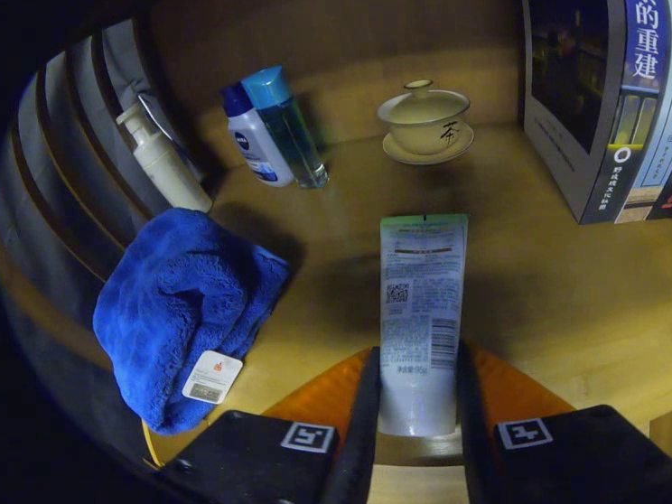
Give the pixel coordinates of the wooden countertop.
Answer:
(583, 304)

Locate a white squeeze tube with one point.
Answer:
(422, 304)

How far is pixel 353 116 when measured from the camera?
356mm

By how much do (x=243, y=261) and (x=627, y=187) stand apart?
314 mm

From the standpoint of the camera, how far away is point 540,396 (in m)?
0.075

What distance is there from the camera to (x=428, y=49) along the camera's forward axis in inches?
9.87

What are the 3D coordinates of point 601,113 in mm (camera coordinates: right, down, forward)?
(164, -105, 112)

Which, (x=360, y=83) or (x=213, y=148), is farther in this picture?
(x=213, y=148)

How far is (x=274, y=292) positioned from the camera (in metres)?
0.247

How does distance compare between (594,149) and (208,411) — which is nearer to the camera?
(594,149)

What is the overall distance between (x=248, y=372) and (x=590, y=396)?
0.865 feet

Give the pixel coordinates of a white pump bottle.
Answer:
[159,160]

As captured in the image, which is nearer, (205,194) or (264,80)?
(264,80)

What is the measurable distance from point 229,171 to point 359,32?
31.0 centimetres

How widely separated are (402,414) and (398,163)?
11.79 inches

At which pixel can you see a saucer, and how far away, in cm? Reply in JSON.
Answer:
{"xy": [426, 158], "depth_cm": 30.0}

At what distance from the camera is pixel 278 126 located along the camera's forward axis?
263mm

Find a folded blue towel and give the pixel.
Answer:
[182, 309]

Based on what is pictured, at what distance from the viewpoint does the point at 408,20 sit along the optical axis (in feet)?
0.733

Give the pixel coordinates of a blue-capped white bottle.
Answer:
(254, 136)

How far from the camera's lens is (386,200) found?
29.6 centimetres

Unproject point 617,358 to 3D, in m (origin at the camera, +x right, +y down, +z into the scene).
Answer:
(0.190, 0.096, 0.126)

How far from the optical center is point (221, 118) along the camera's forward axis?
0.388 metres
